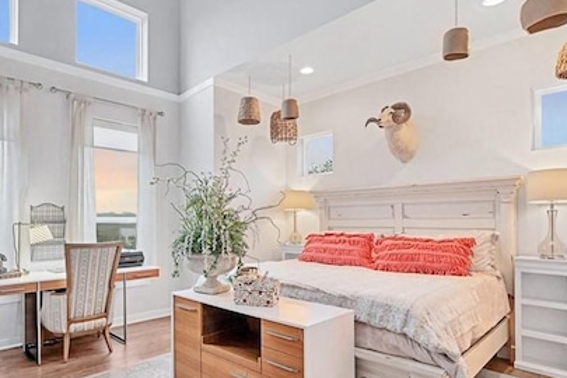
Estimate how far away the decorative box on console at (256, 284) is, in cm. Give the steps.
Edges: (232, 287), (280, 287)
Actual size ≈ 28.1 cm
Size in the image = 280 − 232 = 48 px
Focal length ≈ 370 px
Depth = focal length × actual size ÷ size in the image = 370 × 28.1 ÷ 48 = 216.6 cm
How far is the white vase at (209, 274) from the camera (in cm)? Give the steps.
Edges: (186, 261), (238, 261)
Actual size ≈ 33.9 cm
Size in the image = 238 − 186 = 52 px
Depth = focal length × actual size ÷ size in the image = 370 × 33.9 ÷ 52 = 241.2 cm
